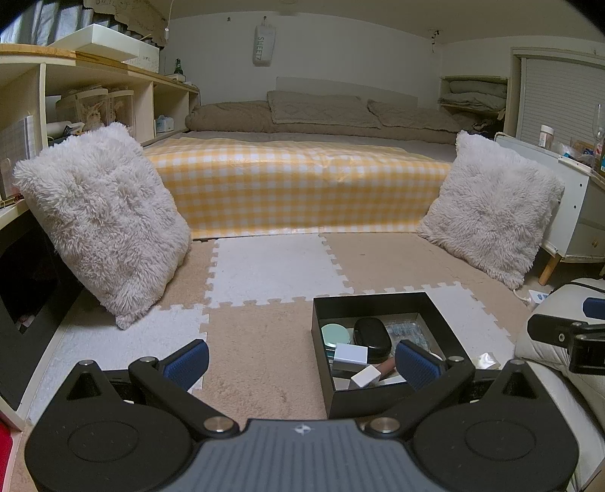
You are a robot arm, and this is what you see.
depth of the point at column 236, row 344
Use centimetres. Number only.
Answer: 43.5
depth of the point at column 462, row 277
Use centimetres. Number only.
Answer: 62.3
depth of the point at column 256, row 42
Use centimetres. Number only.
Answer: 147.0
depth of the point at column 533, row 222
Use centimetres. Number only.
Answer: 53.0
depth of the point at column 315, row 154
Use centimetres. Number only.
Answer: 68.5
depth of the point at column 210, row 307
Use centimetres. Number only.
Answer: 50.9
